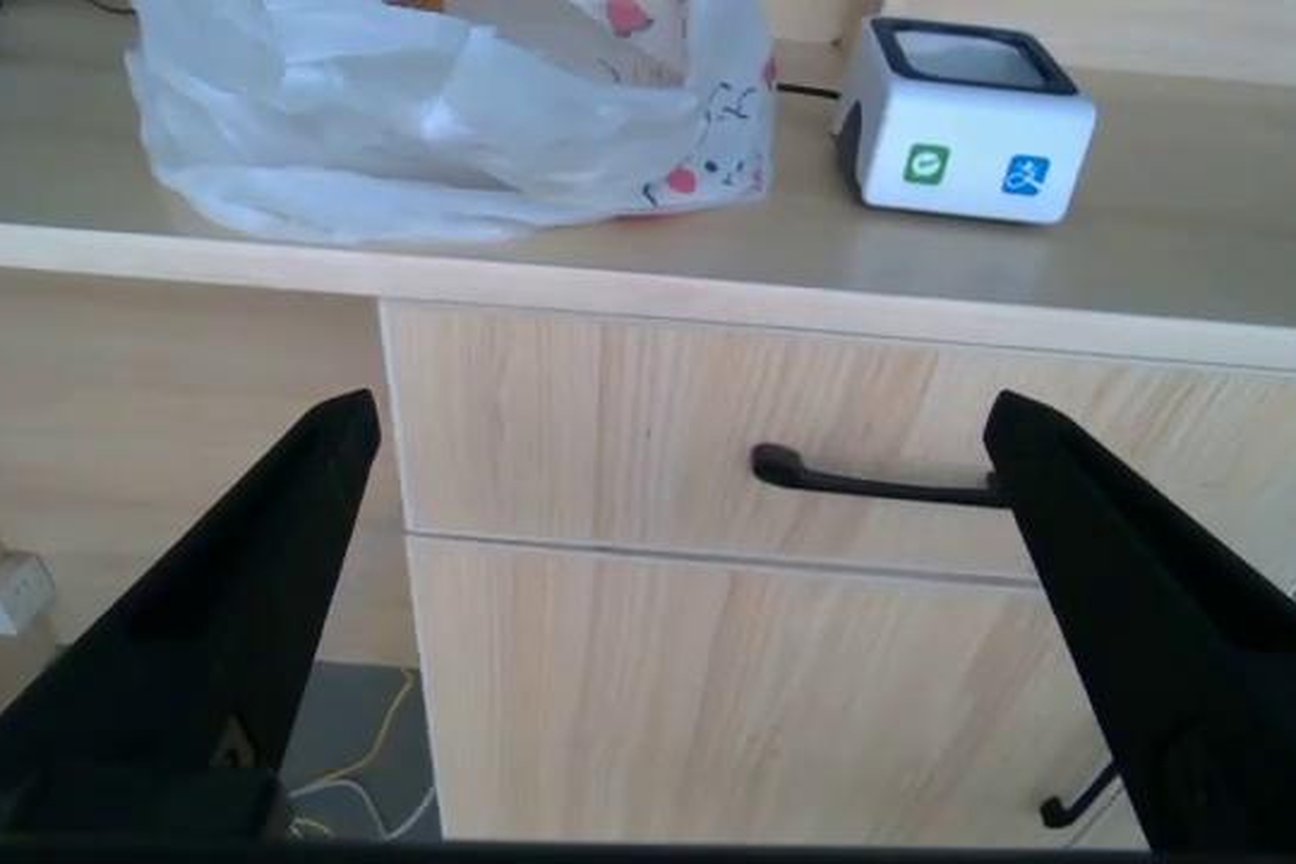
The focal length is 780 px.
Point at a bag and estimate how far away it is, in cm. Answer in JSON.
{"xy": [440, 109], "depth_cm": 22.9}
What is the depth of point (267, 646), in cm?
8.9
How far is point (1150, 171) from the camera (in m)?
0.44
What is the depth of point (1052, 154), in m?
0.35
